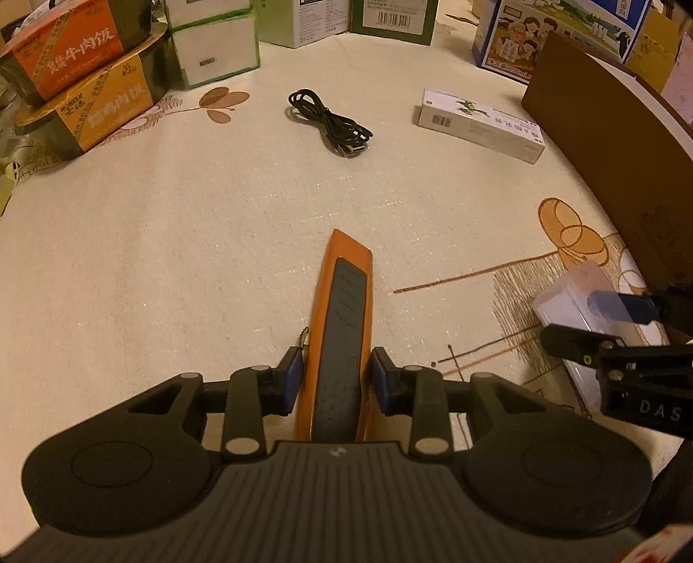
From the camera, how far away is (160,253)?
0.653ft

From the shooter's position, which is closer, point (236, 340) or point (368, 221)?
point (236, 340)

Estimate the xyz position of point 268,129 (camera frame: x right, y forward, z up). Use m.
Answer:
(-0.061, 0.265, 0.130)

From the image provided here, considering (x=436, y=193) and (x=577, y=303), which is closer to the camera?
(x=577, y=303)

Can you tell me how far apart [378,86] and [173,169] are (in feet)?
0.760

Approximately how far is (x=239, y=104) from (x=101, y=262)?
0.668 feet

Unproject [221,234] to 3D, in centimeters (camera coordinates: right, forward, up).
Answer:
(-7.7, 20.7, 2.7)

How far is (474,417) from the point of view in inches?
3.16

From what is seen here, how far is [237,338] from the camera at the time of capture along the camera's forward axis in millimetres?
173

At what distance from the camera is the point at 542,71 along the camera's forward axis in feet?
0.868

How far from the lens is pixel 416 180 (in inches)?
9.39

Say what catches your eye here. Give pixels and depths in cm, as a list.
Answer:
- tablecloth (172, 241): 20.4 cm
- orange utility knife (342, 321): 15.3 cm

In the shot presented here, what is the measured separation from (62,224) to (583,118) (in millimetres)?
521

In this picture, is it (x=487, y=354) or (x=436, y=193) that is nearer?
(x=487, y=354)

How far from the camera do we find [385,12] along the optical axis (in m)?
0.364

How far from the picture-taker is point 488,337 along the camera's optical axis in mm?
177

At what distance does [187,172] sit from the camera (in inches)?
9.36
